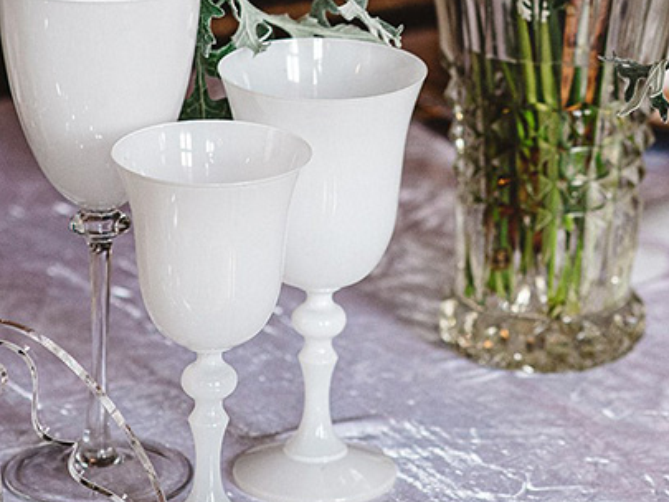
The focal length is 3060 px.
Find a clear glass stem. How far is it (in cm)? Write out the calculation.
Position in the image: (98, 365)
Endpoints: (91, 468), (101, 210)
Size in the image = √((101 - 91)² + (468 - 210)²) = 258 px
Physical size ≈ 10.7 cm
Distance = focal length × physical size / size in the image = 3060 × 10.7 / 258 = 126.9 cm
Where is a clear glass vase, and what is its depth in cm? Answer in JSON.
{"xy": [547, 126], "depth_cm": 136.8}
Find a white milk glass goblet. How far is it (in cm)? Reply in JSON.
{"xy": [329, 235], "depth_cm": 125.0}
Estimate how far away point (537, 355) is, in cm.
137.4
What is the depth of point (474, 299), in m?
1.390
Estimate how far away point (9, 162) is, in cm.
156.6
